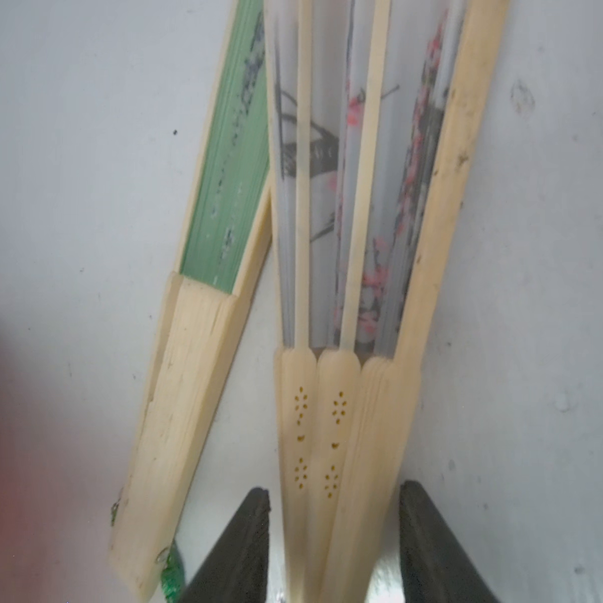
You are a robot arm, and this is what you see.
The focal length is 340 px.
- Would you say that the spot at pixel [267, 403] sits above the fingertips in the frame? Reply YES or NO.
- YES
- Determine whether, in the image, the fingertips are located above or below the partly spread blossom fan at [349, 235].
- below
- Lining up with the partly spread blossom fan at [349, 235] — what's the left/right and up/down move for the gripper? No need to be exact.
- 9 millimetres right / 64 millimetres up
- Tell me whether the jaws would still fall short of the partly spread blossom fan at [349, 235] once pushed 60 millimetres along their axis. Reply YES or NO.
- NO
